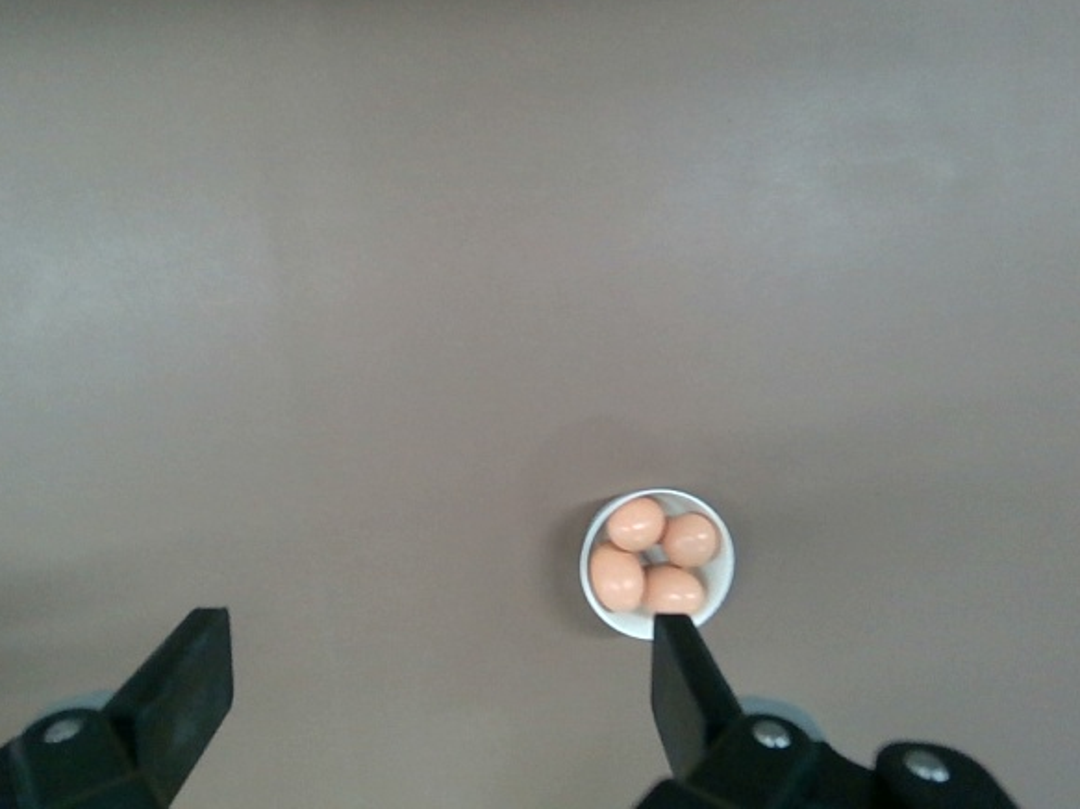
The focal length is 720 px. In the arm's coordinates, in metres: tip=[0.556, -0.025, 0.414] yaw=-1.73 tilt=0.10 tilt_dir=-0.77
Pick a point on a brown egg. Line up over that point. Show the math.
Brown egg: pixel (615, 572)
Spot straight below the gripper: (446, 426)
Gap right in the image ≈ 0.127 m
Gap up in the image ≈ -0.110 m
Image right, in the arm's axes = (cos(yaw), sin(yaw)) = (cos(-1.73), sin(-1.73)) = (-0.159, -0.987)
Image up, in the arm's axes = (-sin(yaw), cos(yaw)) = (0.987, -0.159)
Move = gap right · image right + gap up · image up = 0.127 · (-0.159, -0.987) + (-0.110) · (0.987, -0.159) = (-0.129, -0.108) m
Target = tip + move = (0.556, -0.025) + (-0.129, -0.108) = (0.427, -0.133) m
Distance to move = √((-0.129)² + (-0.108)²) = 0.168 m
Lined up before the move (within 0.02 m)? 0.168 ≥ 0.02, so no
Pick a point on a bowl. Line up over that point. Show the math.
Bowl: pixel (636, 622)
Spot straight below the gripper: (446, 426)
Gap right in the image ≈ 0.144 m
Gap up in the image ≈ -0.150 m
Image right, in the arm's axes = (cos(yaw), sin(yaw)) = (cos(-1.73), sin(-1.73)) = (-0.159, -0.987)
Image up, in the arm's axes = (-sin(yaw), cos(yaw)) = (0.987, -0.159)
Move = gap right · image right + gap up · image up = 0.144 · (-0.159, -0.987) + (-0.150) · (0.987, -0.159) = (-0.171, -0.118) m
Target = tip + move = (0.556, -0.025) + (-0.171, -0.118) = (0.385, -0.143) m
Distance to move = √((-0.171)² + (-0.118)²) = 0.208 m
Lined up before the move (within 0.02 m)? 0.208 ≥ 0.02, so no
